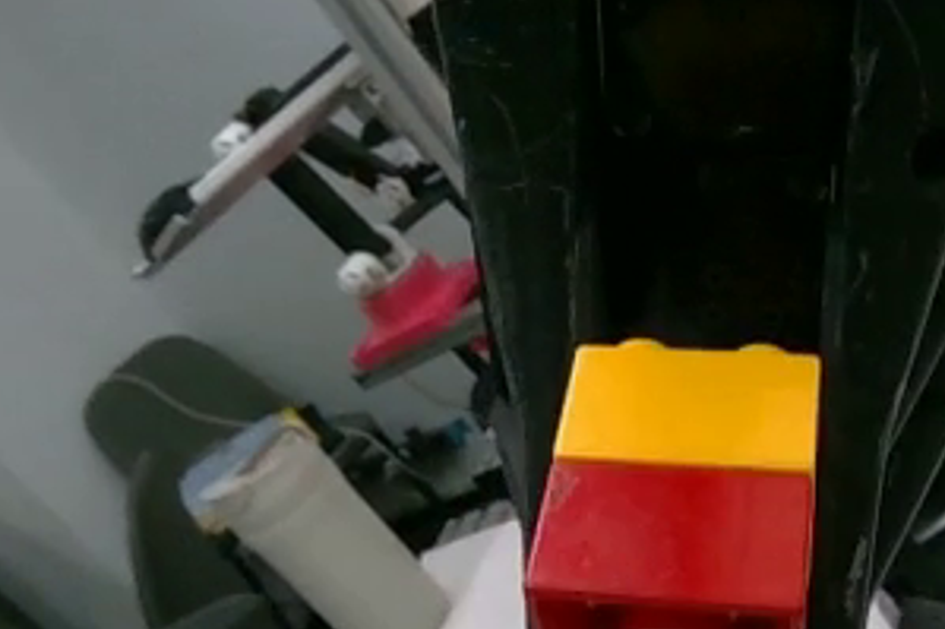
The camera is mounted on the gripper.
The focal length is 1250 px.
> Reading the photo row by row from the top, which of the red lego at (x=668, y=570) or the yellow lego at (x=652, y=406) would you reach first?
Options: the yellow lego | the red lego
the yellow lego
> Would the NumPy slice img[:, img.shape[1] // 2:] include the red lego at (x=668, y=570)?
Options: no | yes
yes
